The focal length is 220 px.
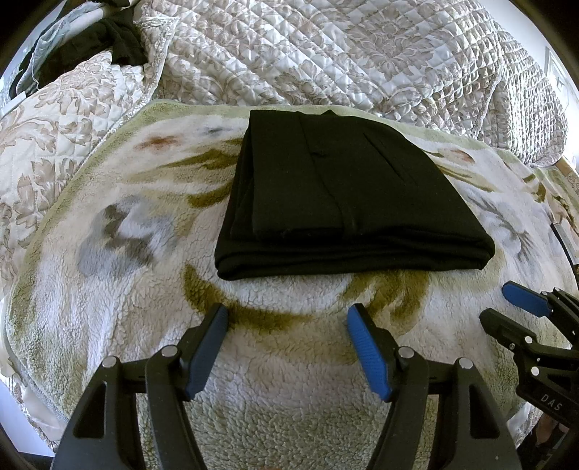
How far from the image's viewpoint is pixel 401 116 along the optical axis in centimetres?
37.5

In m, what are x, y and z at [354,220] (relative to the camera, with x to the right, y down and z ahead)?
(0.038, -0.015, 0.120)

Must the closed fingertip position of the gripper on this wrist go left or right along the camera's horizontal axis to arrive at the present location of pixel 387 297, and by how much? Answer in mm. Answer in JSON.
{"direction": "right", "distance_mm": 61}

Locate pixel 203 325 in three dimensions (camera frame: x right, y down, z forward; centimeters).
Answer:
(-3.7, 3.4, 9.0)

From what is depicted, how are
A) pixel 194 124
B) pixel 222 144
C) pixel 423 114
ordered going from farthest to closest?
pixel 423 114
pixel 194 124
pixel 222 144

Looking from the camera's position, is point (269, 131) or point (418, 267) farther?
point (269, 131)

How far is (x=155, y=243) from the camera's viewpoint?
0.138 m

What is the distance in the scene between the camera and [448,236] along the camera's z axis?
0.115 meters

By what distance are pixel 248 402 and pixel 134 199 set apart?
185mm

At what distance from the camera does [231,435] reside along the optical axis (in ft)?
0.239

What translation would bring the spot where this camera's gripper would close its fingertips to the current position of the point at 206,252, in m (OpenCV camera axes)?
(-0.053, -0.032, 0.013)

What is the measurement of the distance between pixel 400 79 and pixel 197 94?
416 mm

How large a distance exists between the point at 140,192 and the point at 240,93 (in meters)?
0.308

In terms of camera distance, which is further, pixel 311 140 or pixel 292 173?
pixel 311 140

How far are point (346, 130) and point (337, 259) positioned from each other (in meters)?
0.147

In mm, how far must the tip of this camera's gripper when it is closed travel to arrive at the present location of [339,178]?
94

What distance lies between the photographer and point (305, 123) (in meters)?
0.197

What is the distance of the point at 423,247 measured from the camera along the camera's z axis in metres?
0.120

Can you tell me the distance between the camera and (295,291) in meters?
0.127

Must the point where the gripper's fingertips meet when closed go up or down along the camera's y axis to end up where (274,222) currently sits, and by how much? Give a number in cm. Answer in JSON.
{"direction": "up", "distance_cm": 4.9}

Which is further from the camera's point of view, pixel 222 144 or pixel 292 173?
pixel 222 144

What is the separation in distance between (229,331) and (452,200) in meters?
0.192

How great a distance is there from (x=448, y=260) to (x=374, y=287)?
63 millimetres

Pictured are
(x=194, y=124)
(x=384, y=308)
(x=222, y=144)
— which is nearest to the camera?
(x=384, y=308)

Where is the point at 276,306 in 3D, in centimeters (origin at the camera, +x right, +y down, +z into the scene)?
(-0.5, 3.2, 12.0)

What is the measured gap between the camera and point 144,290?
11.4cm

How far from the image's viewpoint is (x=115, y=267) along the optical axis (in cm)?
11.9
